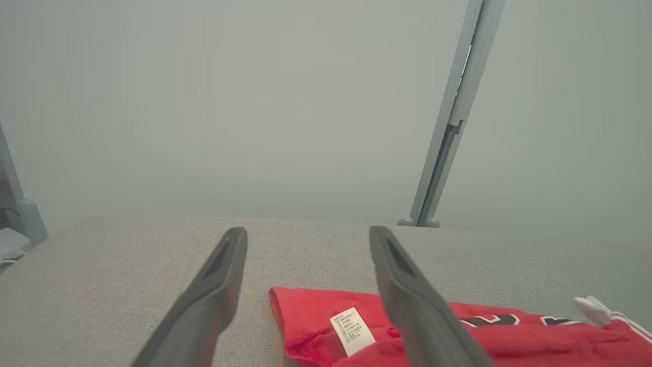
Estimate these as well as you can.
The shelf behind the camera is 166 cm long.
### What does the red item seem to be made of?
Fabric.

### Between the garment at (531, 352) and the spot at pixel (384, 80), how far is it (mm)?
~584 mm

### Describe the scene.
Two grey gripper fingers reach in from the bottom of the view over a greyish, speckled surface. A red garment with a white label and dark lettering edged in white lies at the lower right. Behind it are a plain pale backdrop and a slanted grey metal-looking post.

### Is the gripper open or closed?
It is open.

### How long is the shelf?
The shelf is 166 cm long.

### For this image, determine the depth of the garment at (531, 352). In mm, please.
~225 mm

